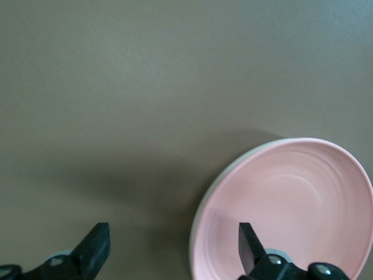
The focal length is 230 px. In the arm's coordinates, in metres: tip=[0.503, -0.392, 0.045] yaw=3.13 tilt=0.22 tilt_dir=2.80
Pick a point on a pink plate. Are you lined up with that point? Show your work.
Pink plate: pixel (291, 210)
Spot straight below the gripper: (166, 200)
Error right in the image ≈ 0.126 m
Error up in the image ≈ -0.021 m
Image right, in the arm's axes = (cos(yaw), sin(yaw)) = (cos(3.13), sin(3.13)) = (-1.000, 0.012)
Image up, in the arm's axes = (-sin(yaw), cos(yaw)) = (-0.012, -1.000)
Move = error right × image right + error up × image up = 0.126 × (-1.000, 0.012) + (-0.021) × (-0.012, -1.000) = (-0.126, 0.023) m
Goal = tip + move = (0.503, -0.392) + (-0.126, 0.023) = (0.377, -0.369) m
Distance to move = √((-0.126)² + 0.023²) = 0.128 m
Lined up (within 0.02 m)? 0.128 ≥ 0.02, so no
